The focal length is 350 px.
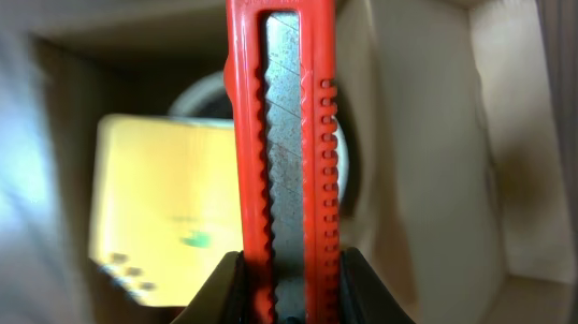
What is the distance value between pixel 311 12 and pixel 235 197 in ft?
0.322

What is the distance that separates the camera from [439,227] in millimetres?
177

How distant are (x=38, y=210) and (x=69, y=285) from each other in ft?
0.183

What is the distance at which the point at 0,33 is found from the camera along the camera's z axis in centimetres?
22.9

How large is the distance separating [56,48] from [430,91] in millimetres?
178

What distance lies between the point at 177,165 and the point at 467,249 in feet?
0.549

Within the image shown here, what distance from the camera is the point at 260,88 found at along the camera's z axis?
0.075 meters

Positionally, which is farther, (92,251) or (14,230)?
(14,230)

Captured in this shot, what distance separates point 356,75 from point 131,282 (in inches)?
5.27

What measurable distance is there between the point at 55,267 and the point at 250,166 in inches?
9.25

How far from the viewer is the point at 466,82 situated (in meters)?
0.222

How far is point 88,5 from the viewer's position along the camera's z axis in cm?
23.0

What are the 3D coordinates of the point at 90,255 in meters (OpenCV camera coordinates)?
(-0.085, 0.041, 0.154)

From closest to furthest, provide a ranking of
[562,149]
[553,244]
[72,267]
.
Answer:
[72,267], [553,244], [562,149]

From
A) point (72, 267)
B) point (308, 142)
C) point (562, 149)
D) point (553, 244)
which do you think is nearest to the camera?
point (308, 142)

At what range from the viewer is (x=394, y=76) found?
156 millimetres

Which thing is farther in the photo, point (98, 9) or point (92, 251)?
point (98, 9)

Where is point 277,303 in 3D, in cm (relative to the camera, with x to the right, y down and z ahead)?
(-0.3, 3.4, 8.6)

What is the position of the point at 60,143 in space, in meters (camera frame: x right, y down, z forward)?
(-0.095, -0.008, 0.146)

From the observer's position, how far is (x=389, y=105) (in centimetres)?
15.1

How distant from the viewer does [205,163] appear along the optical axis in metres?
0.151

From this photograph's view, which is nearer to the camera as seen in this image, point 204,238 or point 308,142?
point 308,142

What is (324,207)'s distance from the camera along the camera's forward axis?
0.078 metres
